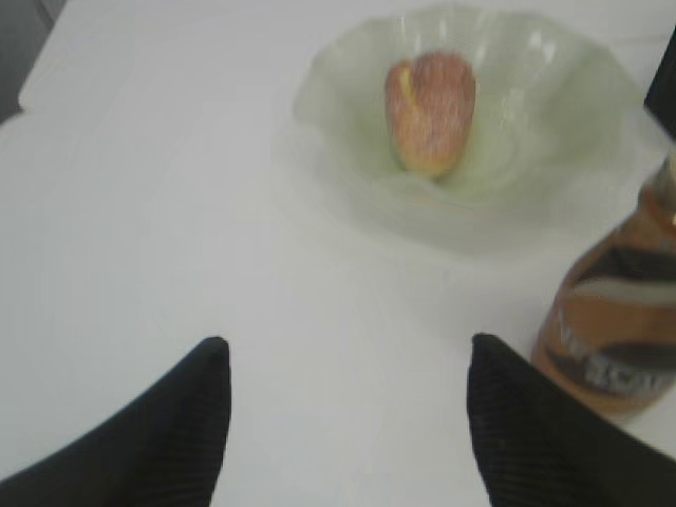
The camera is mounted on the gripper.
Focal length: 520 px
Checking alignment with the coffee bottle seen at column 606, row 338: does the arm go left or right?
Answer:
right
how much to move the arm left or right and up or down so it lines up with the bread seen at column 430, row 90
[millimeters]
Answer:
right: 57 millimetres and up: 39 millimetres
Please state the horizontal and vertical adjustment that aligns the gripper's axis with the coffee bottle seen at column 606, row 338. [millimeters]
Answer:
right: 97 millimetres and down: 33 millimetres
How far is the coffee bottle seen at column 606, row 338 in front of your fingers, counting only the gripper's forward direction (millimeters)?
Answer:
69 millimetres
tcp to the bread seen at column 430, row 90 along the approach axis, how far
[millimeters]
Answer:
258 millimetres
